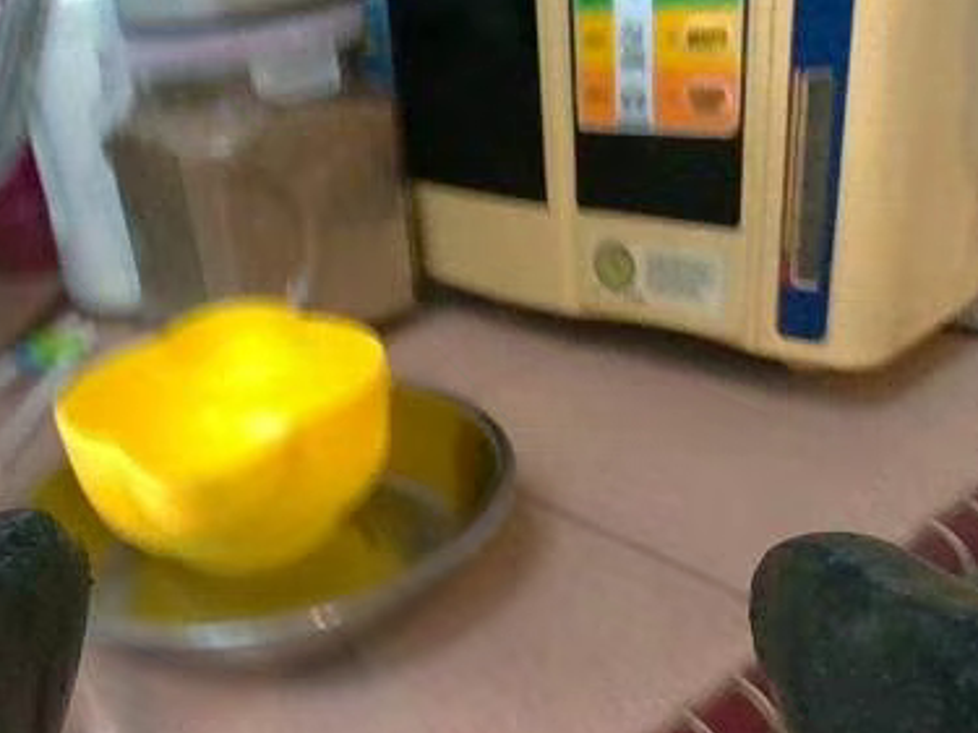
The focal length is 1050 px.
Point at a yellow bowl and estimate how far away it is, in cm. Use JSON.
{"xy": [254, 486], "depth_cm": 28.5}
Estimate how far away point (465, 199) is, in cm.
45.4
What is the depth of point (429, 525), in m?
0.34
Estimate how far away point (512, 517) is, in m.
0.35
